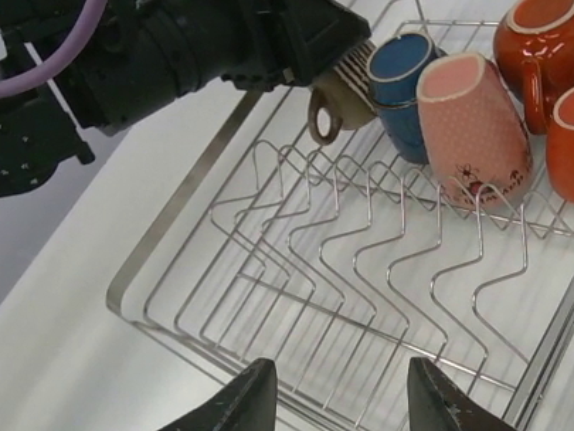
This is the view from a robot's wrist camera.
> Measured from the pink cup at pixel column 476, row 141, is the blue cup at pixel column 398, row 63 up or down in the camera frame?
Up
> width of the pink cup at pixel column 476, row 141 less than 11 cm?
Yes
